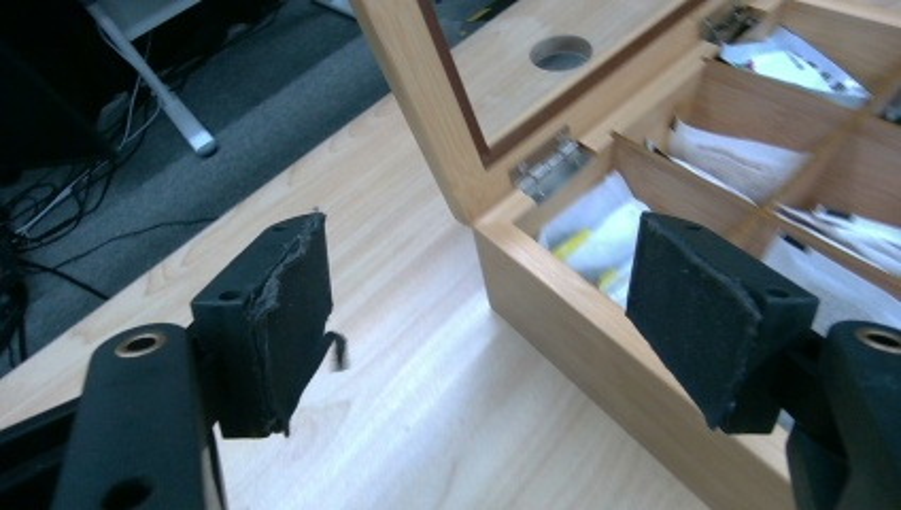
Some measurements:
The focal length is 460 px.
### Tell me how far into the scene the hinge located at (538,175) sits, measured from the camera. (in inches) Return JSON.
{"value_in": 8}

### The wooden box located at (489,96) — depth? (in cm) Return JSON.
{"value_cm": 36}

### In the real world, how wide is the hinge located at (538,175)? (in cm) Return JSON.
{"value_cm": 2}

